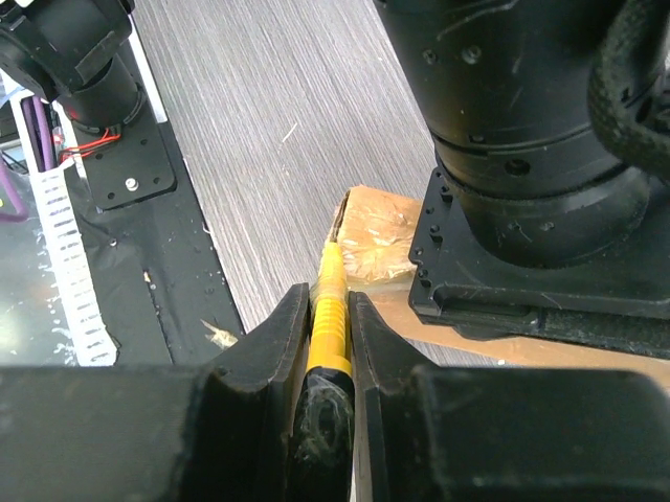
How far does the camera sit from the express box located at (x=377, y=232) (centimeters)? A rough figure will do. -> About 19 cm from the camera.
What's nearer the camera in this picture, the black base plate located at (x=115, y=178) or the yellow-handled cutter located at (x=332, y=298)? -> Closer: the yellow-handled cutter
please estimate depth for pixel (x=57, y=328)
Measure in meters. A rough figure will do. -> About 0.33 m from the camera.
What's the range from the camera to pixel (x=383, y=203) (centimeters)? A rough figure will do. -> The camera is 19 cm from pixel (x=383, y=203).
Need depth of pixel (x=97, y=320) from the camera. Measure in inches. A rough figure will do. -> Close to 13 in.
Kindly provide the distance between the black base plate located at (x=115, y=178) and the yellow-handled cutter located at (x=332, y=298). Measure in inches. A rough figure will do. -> About 12 in apart.
